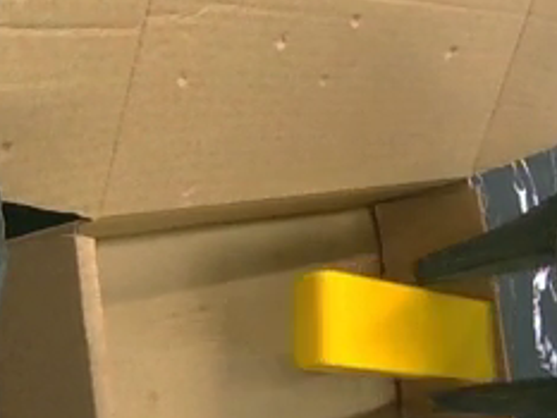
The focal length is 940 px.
Measured in 3D, the distance from the little yellow block near (359, 323) to the box near (264, 48) is 9.8 cm.
The little yellow block has a width of 2.8 cm.
The camera's distance to the little yellow block comes out to 29.2 cm.
